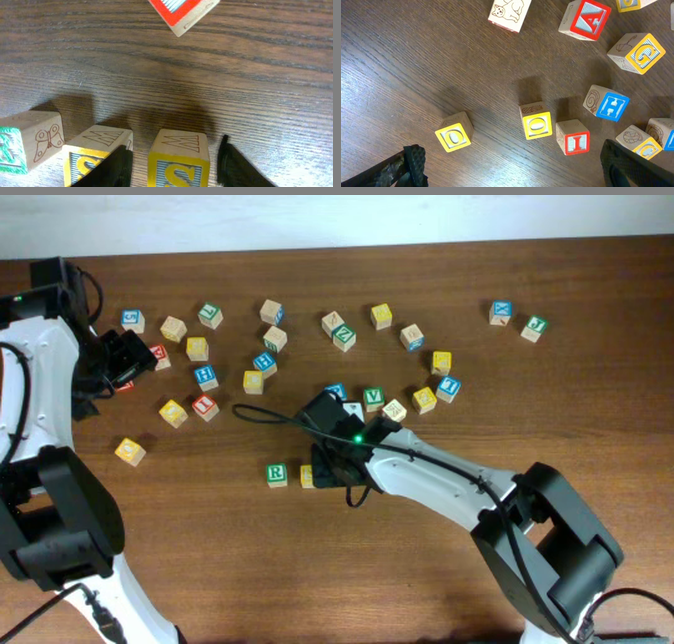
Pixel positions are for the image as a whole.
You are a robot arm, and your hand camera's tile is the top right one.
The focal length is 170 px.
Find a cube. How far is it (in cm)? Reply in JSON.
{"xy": [590, 20], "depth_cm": 15.4}
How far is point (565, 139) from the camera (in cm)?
19.4
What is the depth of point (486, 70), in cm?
19.8
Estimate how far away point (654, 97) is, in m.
0.223
